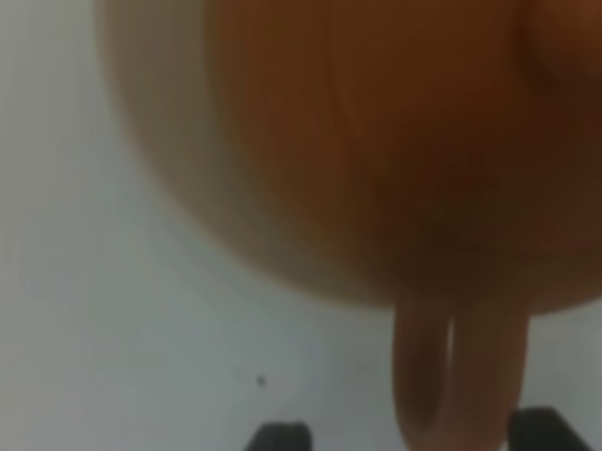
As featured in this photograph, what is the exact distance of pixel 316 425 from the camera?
0.20m

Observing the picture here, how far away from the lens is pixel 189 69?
0.582ft

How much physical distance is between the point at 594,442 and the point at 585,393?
12mm

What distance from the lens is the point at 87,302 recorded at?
0.18 meters

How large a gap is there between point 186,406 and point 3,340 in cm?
3.6

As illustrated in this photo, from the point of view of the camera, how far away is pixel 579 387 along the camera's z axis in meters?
0.21

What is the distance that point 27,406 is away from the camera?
188 mm

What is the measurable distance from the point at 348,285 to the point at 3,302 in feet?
0.21

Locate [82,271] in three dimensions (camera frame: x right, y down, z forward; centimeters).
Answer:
(-4.1, 0.9, 18.4)

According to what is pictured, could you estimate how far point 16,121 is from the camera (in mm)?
177

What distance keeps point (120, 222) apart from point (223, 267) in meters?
0.02

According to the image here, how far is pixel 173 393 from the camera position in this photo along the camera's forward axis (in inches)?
7.55

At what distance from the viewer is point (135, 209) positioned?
0.18 m

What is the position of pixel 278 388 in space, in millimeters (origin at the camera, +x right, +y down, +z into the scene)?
(-4, 33, 195)
